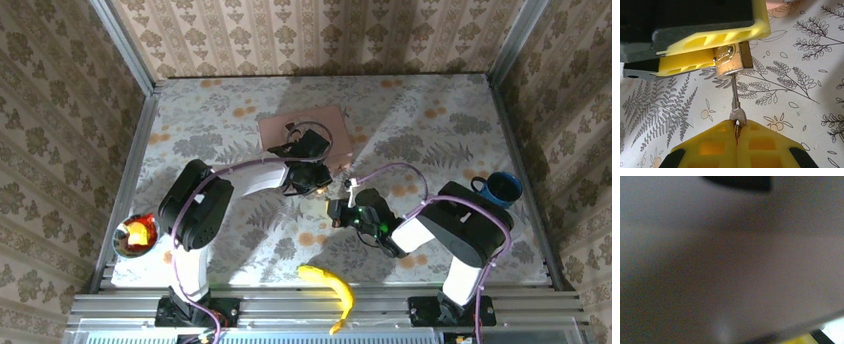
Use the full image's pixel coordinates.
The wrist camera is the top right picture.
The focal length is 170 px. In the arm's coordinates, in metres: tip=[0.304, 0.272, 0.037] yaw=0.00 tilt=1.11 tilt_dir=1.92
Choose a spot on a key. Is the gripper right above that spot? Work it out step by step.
Key: pixel (735, 107)
Going straight down, the gripper lands at: (756, 135)
Offset right in the picture ≈ 0.003 m
Offset up in the picture ≈ 0.011 m
Picture right, in the arm's axes = (cos(yaw), sin(yaw)) = (cos(0.00), sin(0.00)) = (1.000, 0.000)
Picture up, in the arm's axes = (-sin(yaw), cos(yaw)) = (0.000, 1.000)
Move = offset right · picture right + offset up · picture up = 0.003 · (1.000, 0.000) + 0.011 · (0.000, 1.000) = (0.003, 0.011) m
New position = tip + move = (0.304, 0.272) + (0.003, 0.011) = (0.307, 0.283) m
Length of the move = √(0.003² + 0.011²) = 0.011 m
Lined up (within 0.02 m)? 0.011 < 0.02, so yes
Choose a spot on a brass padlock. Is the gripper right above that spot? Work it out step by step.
Brass padlock: pixel (730, 61)
Going straight down, the gripper lands at: (756, 135)
Offset right in the picture ≈ 0.010 m, after correcting for the viewing angle (in raw pixels, the point is left of the landing spot)
Offset up in the picture ≈ 0.032 m
Picture right, in the arm's axes = (cos(yaw), sin(yaw)) = (cos(0.00), sin(0.00)) = (1.000, 0.000)
Picture up, in the arm's axes = (-sin(yaw), cos(yaw)) = (0.000, 1.000)
Move = offset right · picture right + offset up · picture up = 0.010 · (1.000, 0.000) + 0.032 · (0.000, 1.000) = (0.010, 0.032) m
New position = tip + move = (0.304, 0.272) + (0.010, 0.032) = (0.314, 0.304) m
Length of the move = √(0.010² + 0.032²) = 0.034 m
Lined up (within 0.02 m)? 0.034 ≥ 0.02, so no
